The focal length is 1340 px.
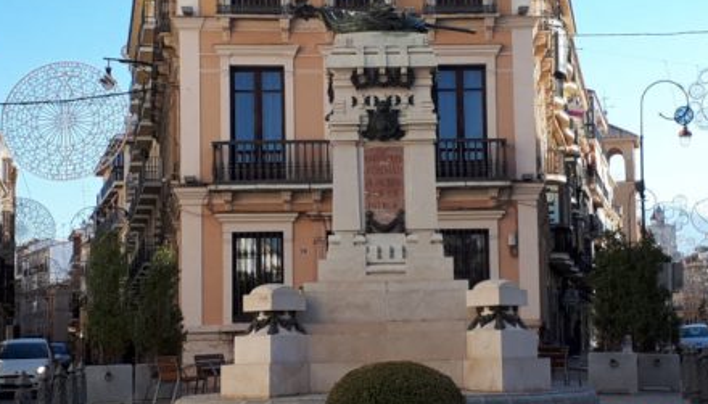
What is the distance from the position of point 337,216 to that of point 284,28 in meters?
17.2

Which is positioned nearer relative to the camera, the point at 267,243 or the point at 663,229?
the point at 267,243

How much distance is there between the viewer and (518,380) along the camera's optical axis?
1644 cm

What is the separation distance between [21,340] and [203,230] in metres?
5.64

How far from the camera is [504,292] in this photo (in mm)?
16627

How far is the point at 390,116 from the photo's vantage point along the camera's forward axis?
59.5ft

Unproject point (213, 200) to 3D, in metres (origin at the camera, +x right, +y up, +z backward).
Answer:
(-3.51, 0.04, -33.70)

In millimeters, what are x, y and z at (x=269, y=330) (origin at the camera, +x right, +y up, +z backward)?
(-1035, -1585, -16560)

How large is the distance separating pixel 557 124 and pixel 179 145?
71.3ft

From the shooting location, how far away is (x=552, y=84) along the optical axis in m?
46.7

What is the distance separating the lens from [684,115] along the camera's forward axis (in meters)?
26.6

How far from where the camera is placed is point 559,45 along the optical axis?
1922 inches

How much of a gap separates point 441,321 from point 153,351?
45.3 feet

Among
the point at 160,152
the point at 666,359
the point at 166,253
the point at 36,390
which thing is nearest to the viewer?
the point at 36,390

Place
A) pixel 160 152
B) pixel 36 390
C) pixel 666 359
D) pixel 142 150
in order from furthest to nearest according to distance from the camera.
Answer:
pixel 142 150 → pixel 160 152 → pixel 666 359 → pixel 36 390

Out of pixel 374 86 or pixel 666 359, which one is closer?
pixel 374 86

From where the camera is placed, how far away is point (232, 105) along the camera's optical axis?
34.3 meters

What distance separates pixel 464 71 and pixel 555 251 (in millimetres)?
18030

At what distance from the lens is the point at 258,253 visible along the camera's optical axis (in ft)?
111

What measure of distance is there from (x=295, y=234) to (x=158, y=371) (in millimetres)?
6856

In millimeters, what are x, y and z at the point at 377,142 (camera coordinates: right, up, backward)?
(319, 806, -18093)

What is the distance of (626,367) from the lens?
24.9 m

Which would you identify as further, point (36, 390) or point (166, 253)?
point (166, 253)
